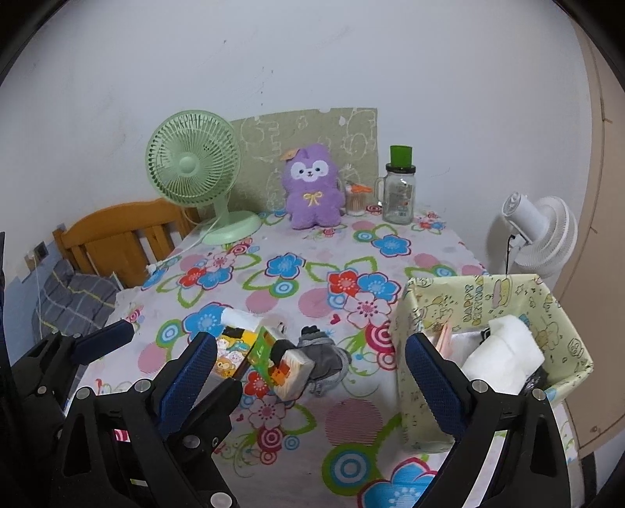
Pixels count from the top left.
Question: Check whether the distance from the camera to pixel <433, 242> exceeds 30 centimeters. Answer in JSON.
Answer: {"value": true}

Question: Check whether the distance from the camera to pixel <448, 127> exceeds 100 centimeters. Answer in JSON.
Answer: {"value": false}

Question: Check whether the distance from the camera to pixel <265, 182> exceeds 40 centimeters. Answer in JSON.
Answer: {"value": true}

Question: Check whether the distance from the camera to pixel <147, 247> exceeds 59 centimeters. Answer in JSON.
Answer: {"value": true}

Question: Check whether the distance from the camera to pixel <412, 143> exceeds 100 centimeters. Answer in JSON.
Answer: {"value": false}

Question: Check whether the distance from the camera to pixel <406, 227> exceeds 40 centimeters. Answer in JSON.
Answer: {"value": true}

